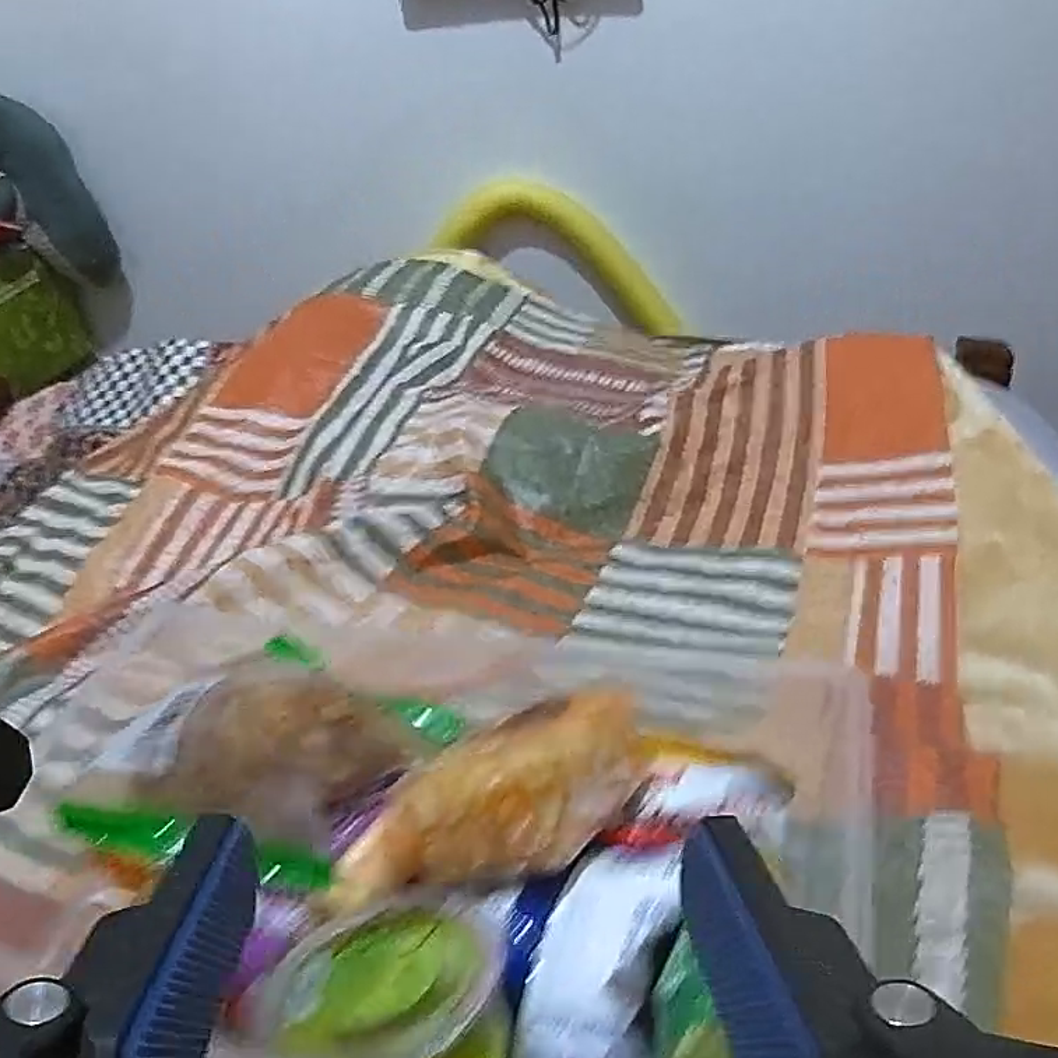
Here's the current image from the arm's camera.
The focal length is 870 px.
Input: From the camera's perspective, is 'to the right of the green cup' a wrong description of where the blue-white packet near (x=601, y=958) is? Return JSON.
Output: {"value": "no"}
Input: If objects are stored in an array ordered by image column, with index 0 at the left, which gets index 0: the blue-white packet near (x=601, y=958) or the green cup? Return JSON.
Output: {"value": "the green cup"}
